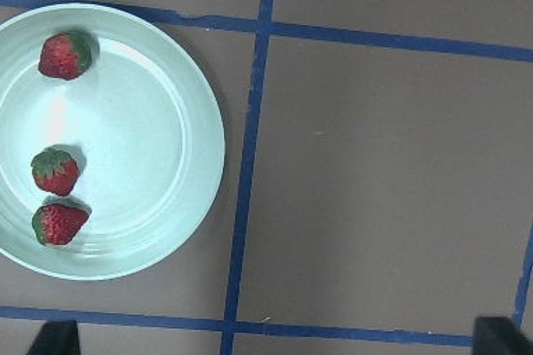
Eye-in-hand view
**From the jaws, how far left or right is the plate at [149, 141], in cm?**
left 7.7 cm

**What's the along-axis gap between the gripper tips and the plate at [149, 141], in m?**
roughly 0.321 m

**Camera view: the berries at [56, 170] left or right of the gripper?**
left

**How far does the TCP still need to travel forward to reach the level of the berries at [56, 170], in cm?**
roughly 29.8 cm

